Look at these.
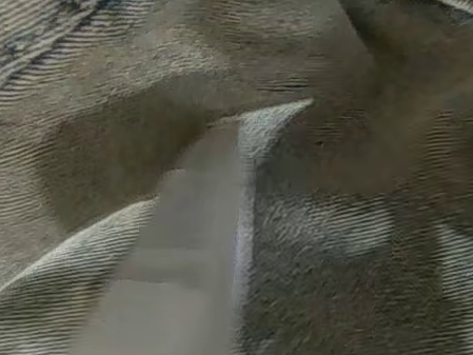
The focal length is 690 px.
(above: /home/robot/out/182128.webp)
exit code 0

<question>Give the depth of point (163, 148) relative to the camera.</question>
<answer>Approx. 5.8 in</answer>
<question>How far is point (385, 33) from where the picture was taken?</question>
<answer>Approx. 5.7 in</answer>
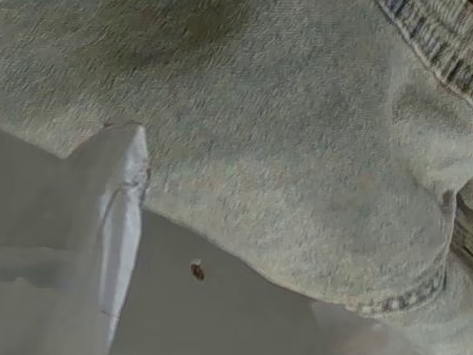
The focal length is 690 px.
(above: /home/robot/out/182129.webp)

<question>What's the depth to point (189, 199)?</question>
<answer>Approx. 7.6 in</answer>
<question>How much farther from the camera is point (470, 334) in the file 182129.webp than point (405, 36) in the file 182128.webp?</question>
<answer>4.8 in</answer>
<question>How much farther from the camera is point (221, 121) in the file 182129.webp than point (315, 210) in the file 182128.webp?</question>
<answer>1.2 in</answer>
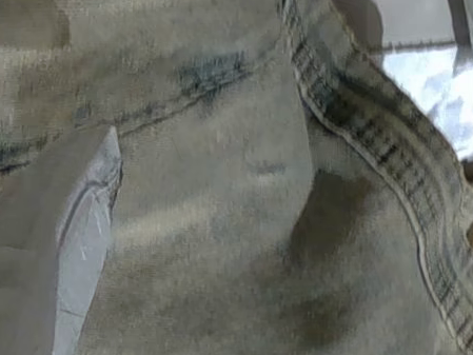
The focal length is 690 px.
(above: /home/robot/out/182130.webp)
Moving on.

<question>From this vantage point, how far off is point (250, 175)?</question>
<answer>Approx. 7.6 in</answer>
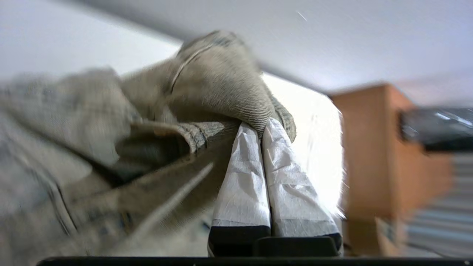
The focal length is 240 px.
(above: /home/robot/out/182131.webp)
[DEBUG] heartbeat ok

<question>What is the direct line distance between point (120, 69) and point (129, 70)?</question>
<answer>Approx. 0.4 in</answer>
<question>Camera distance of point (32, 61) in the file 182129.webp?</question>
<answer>Approx. 6.8 in</answer>
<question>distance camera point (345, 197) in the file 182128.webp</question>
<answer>Approx. 5.9 in</answer>
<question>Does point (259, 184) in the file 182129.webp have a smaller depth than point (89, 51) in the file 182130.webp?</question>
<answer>Nope</answer>
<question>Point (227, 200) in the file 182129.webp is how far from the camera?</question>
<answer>Approx. 7.7 in</answer>
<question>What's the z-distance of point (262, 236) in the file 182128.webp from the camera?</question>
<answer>Approx. 6.0 in</answer>
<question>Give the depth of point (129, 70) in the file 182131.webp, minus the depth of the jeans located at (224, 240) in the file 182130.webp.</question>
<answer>4.1 in</answer>
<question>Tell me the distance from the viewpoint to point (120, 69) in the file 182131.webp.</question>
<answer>Approx. 11.7 in</answer>
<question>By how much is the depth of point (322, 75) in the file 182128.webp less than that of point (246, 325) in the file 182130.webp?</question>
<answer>2.2 in</answer>
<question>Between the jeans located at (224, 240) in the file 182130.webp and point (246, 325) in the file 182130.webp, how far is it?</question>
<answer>Approx. 1.0 in</answer>
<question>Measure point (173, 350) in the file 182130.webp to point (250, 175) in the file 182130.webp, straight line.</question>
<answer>Approx. 2.1 in</answer>
